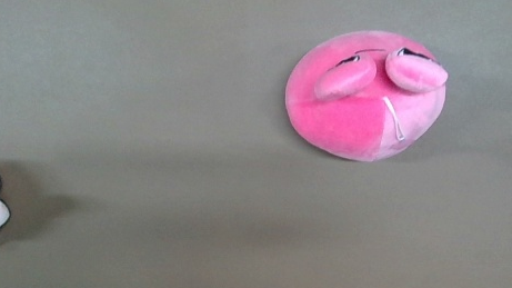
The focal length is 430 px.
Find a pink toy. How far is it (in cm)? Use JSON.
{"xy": [367, 89], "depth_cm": 44.0}
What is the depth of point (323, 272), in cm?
63.0
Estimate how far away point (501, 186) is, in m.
0.589
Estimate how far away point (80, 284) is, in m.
0.657
